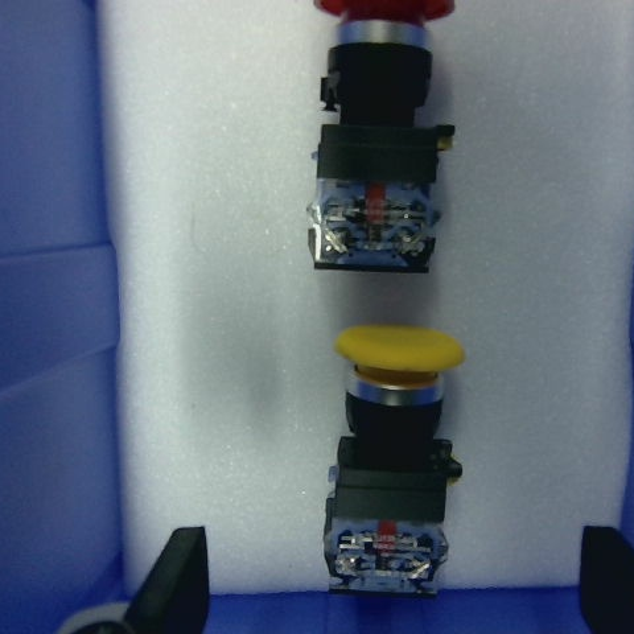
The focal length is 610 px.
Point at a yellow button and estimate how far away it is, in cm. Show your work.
Location: (399, 349)
Edges: (334, 344), (462, 352)
Span in pixels = sqrt((462 - 334)^2 + (352 - 344)^2) = 128 px
Real span: about 4.0 cm
Depth = focal length * real span / span in pixels = 610 * 4.0 / 128 = 19.1 cm
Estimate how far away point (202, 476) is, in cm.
20.9
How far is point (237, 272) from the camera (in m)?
0.199
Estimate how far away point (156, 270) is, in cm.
19.9
